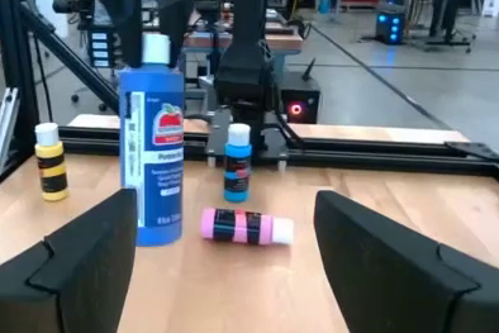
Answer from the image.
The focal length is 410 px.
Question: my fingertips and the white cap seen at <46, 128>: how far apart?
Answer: 17.6 inches

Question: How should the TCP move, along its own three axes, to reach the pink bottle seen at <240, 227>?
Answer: right: 1.6 inches, down: 7.5 inches and forward: 11.3 inches

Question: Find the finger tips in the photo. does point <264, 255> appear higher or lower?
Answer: lower

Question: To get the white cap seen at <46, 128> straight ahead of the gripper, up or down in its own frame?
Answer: down

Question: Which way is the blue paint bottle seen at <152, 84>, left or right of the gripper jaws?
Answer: left

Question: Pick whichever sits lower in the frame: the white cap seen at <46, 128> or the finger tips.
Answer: the finger tips

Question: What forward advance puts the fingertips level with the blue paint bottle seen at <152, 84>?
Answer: 7.8 inches

